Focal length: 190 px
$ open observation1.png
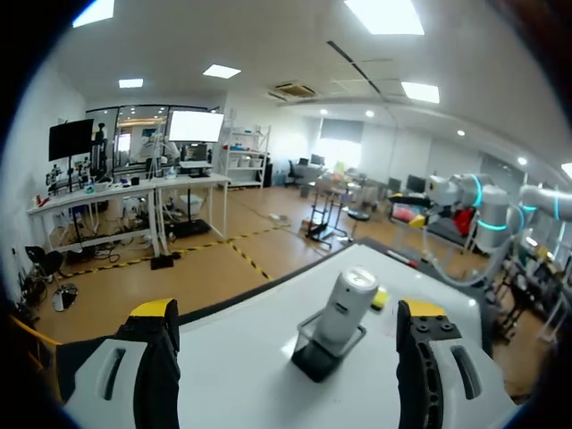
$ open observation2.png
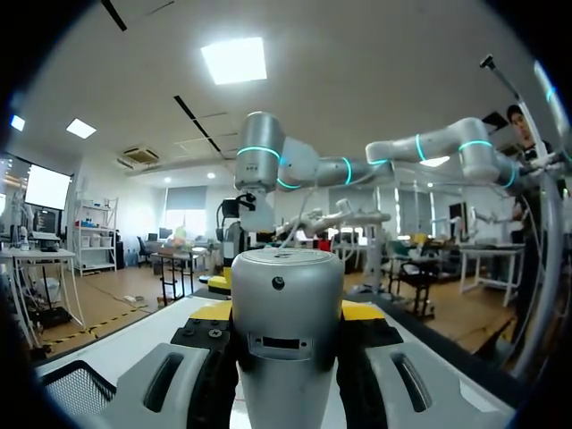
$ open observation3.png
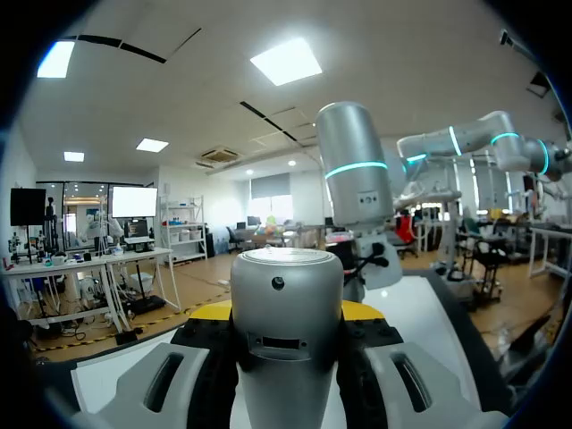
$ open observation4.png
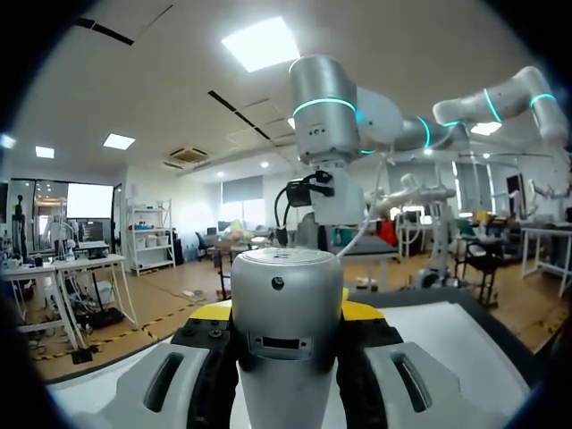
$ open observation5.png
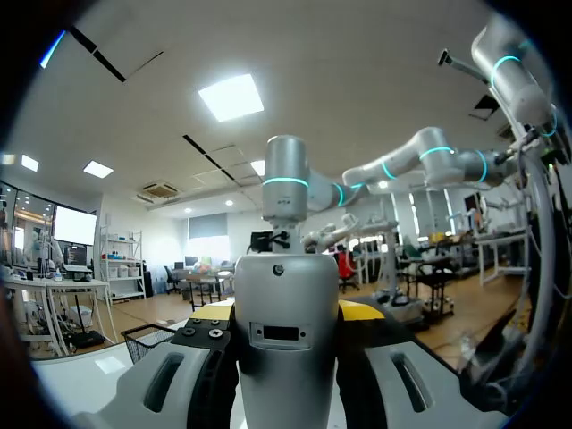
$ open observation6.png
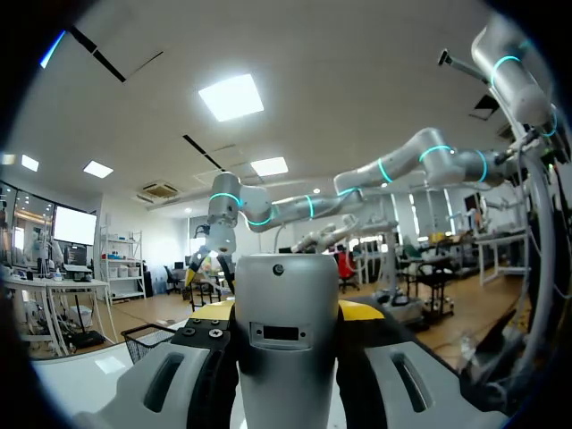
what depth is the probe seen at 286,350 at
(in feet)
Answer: 0.2 ft
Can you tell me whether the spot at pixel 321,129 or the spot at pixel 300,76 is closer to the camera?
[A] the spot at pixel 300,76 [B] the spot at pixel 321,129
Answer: [A] the spot at pixel 300,76
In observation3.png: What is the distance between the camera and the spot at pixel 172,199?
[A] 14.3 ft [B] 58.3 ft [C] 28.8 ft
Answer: [A] 14.3 ft
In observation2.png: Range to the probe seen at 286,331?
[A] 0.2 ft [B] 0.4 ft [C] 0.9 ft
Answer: [A] 0.2 ft
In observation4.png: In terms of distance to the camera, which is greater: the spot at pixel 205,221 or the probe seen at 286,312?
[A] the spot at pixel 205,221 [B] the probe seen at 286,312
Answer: [A] the spot at pixel 205,221
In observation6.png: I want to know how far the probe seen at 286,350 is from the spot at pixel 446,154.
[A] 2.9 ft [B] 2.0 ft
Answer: [B] 2.0 ft
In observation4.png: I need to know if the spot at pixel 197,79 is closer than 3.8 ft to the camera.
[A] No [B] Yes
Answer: [A] No
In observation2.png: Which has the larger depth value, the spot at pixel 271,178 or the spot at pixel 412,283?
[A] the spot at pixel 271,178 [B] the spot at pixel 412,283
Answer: [B] the spot at pixel 412,283
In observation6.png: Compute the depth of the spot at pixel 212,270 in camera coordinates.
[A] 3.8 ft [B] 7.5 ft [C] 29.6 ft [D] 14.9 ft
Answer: [B] 7.5 ft
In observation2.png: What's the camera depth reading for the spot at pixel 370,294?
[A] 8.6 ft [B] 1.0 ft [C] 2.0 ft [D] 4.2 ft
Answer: [C] 2.0 ft
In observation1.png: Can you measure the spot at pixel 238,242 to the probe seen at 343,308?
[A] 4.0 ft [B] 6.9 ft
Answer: [B] 6.9 ft
